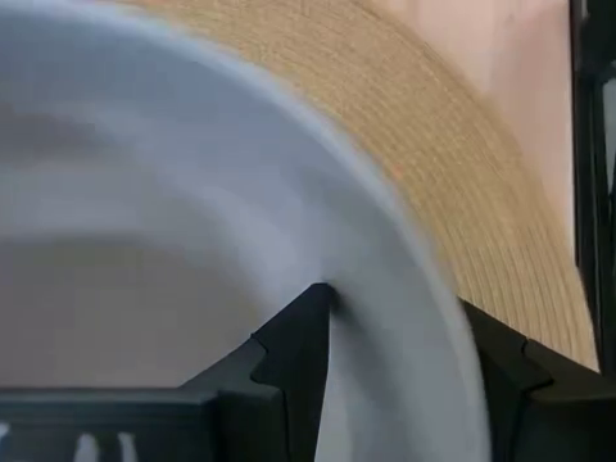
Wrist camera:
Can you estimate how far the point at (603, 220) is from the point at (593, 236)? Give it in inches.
0.5 inches
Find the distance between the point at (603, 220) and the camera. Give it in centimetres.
19.6 centimetres
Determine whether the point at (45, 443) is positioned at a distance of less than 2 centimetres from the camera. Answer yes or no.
no
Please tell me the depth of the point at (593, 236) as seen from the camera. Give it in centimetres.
19.3 centimetres
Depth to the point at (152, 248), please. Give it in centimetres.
13.4 centimetres
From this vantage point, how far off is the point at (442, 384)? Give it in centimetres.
8.3 centimetres
